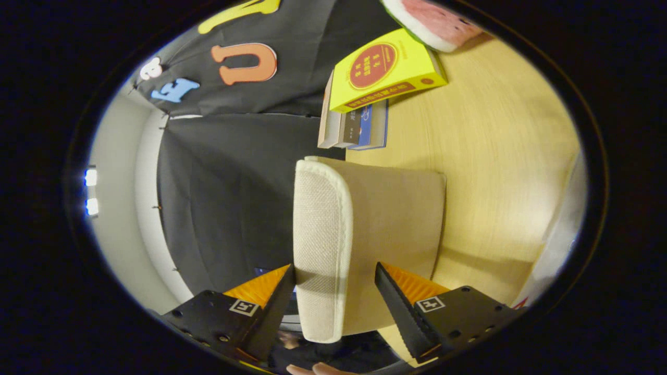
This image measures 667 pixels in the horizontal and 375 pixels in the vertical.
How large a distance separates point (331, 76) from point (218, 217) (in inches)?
44.20

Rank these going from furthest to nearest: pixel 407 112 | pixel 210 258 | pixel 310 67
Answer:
pixel 210 258
pixel 310 67
pixel 407 112

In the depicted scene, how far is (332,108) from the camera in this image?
0.339 metres

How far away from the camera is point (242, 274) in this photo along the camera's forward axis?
93.1cm

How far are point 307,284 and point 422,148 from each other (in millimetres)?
248

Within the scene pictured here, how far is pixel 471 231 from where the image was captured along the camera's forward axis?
0.130 meters

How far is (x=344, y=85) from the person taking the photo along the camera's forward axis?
11.67 inches

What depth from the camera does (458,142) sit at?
156 millimetres

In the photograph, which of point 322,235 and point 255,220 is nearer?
point 322,235

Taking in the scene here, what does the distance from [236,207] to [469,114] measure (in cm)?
116.7

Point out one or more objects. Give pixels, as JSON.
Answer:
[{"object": "beige fabric storage box lid", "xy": [359, 228]}, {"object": "pale wooden table", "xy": [495, 156]}]

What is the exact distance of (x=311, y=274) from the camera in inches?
4.68

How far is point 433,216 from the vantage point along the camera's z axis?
170 millimetres

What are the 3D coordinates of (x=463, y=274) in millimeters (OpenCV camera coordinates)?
(138, 106, 121)

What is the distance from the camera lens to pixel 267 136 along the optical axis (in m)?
0.920

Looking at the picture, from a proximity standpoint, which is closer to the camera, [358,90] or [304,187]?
[304,187]

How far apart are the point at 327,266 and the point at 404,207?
0.095 m

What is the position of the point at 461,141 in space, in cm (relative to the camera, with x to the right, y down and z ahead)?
(14.7, -6.8, 15.1)
